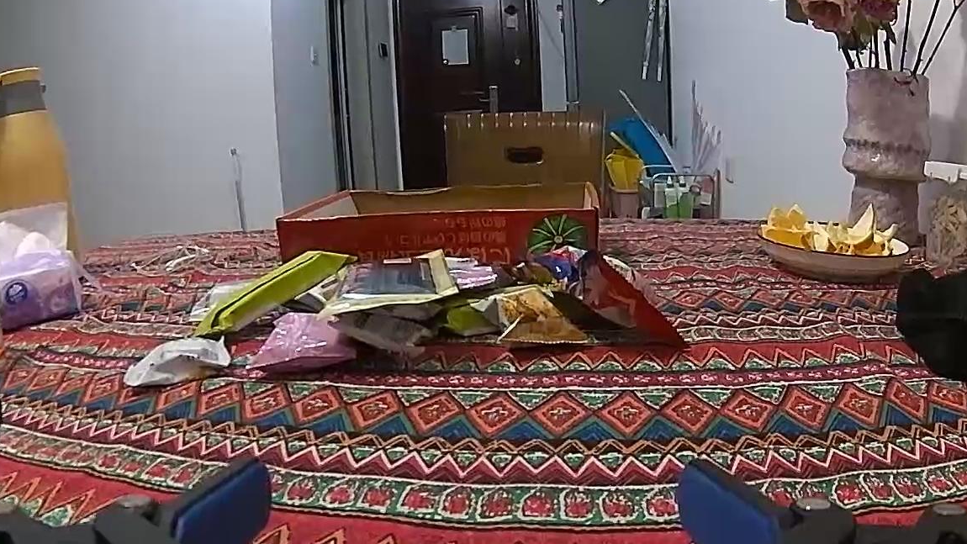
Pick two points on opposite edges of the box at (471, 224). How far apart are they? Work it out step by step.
Actual span ~ 32.4 cm
Edge pixels: (278, 231), (598, 221)
Span in pixels = sqrt((598 - 278)**2 + (231 - 221)**2) = 320 px
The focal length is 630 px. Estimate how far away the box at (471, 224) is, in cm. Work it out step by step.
Distance from the camera = focal length * actual span / span in pixels = 630 * 32.4 / 320 = 63.8 cm
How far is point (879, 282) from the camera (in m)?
0.55
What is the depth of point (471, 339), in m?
0.46
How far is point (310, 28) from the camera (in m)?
3.29
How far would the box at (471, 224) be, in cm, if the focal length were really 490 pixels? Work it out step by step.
Distance from the camera = focal length * actual span / span in pixels = 490 * 32.4 / 320 = 49.6 cm
